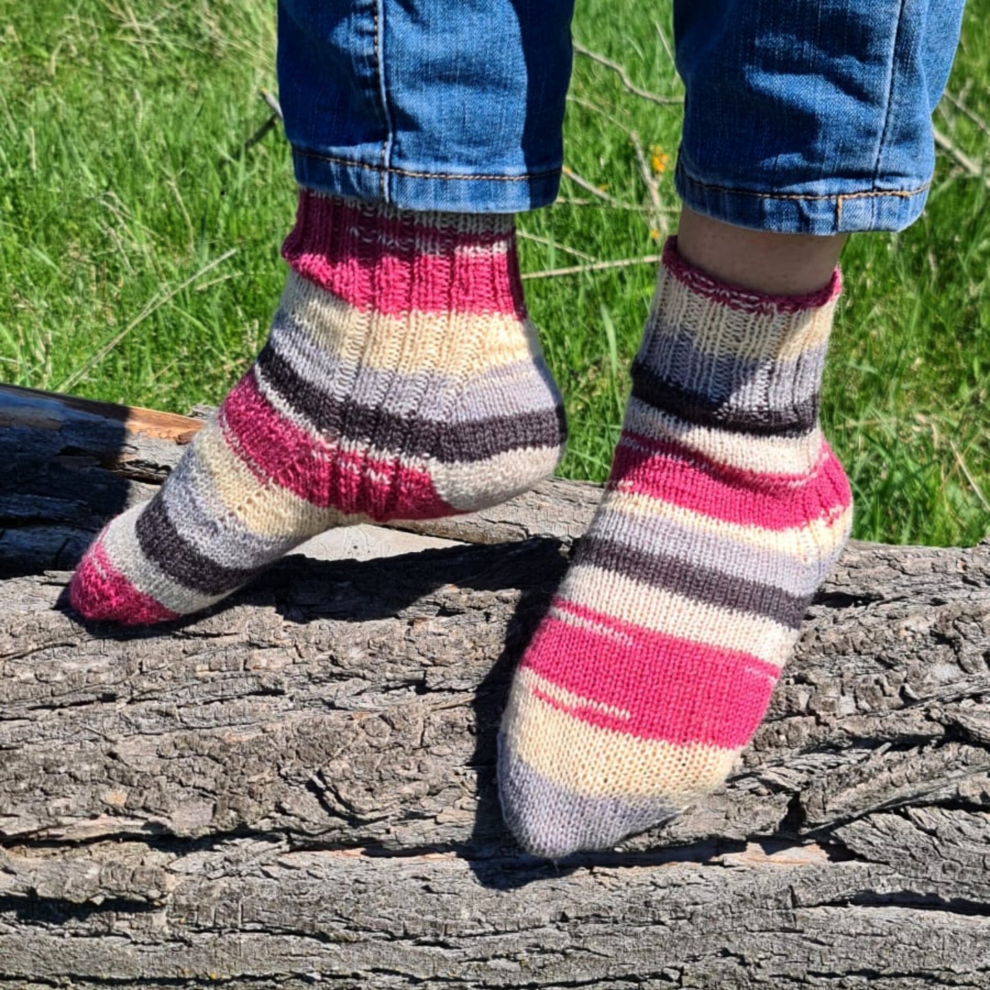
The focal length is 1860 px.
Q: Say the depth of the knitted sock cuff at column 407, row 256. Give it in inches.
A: I'd estimate 26.5 in.
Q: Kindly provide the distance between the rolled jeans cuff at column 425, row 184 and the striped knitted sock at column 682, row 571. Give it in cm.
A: About 17.2 cm apart.
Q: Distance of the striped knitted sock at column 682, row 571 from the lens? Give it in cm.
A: Estimated at 69.3 cm.
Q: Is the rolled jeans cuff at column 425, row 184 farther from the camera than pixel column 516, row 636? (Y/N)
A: N
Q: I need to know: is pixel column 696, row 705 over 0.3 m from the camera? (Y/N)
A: Y
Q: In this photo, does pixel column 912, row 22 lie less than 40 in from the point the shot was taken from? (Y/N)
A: Y
